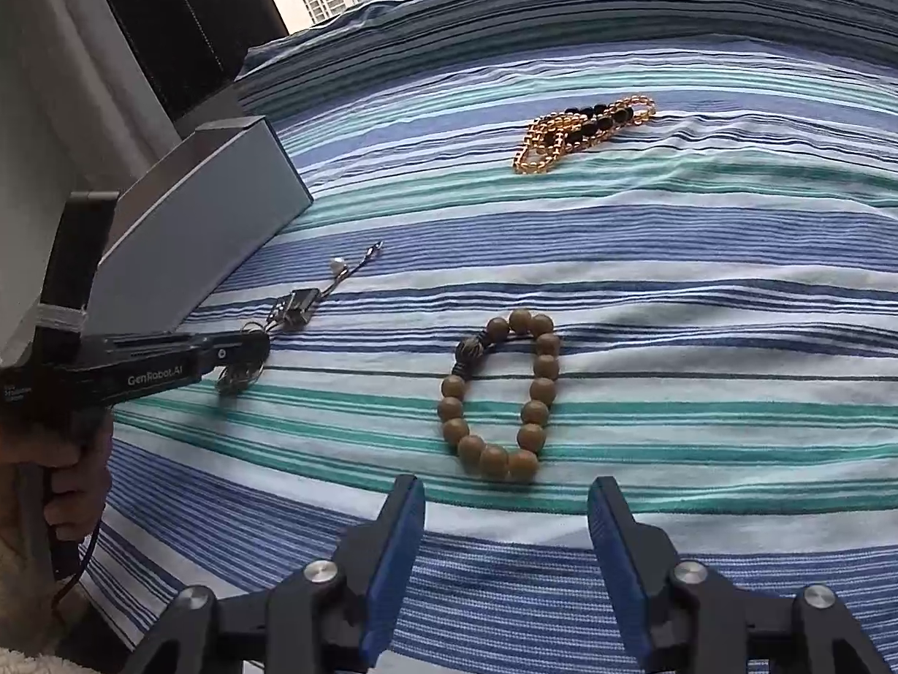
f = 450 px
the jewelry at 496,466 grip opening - 0.049 m
